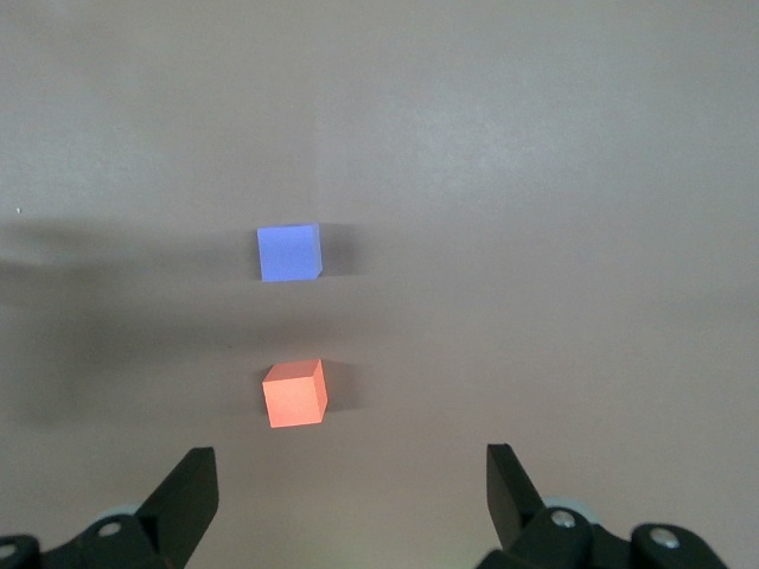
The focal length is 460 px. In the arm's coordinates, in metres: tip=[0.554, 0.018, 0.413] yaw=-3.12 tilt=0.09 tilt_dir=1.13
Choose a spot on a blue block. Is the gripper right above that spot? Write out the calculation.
Blue block: pixel (288, 248)
Going straight down, the gripper lands at: (383, 270)
Offset right in the image ≈ -0.101 m
Offset up in the image ≈ 0.035 m
Image right, in the arm's axes = (cos(yaw), sin(yaw)) = (cos(-3.12), sin(-3.12)) = (-1.000, -0.022)
Image up, in the arm's axes = (-sin(yaw), cos(yaw)) = (0.022, -1.000)
Move = offset right · image right + offset up · image up = -0.101 · (-1.000, -0.022) + 0.035 · (0.022, -1.000) = (0.102, -0.033) m
Target = tip + move = (0.554, 0.018) + (0.102, -0.033) = (0.656, -0.015) m
Length of the move = √(0.102² + (-0.033)²) = 0.107 m
Lined up (within 0.02 m)? 0.107 ≥ 0.02, so no
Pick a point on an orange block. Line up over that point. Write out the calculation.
Orange block: pixel (293, 385)
Going straight down, the gripper lands at: (383, 270)
Offset right in the image ≈ -0.105 m
Offset up in the image ≈ -0.129 m
Image right, in the arm's axes = (cos(yaw), sin(yaw)) = (cos(-3.12), sin(-3.12)) = (-1.000, -0.022)
Image up, in the arm's axes = (-sin(yaw), cos(yaw)) = (0.022, -1.000)
Move = offset right · image right + offset up · image up = -0.105 · (-1.000, -0.022) + (-0.129) · (0.022, -1.000) = (0.102, 0.131) m
Target = tip + move = (0.554, 0.018) + (0.102, 0.131) = (0.656, 0.149) m
Length of the move = √(0.102² + 0.131²) = 0.166 m
Lined up before moving (within 0.02 m)? 0.166 ≥ 0.02, so no
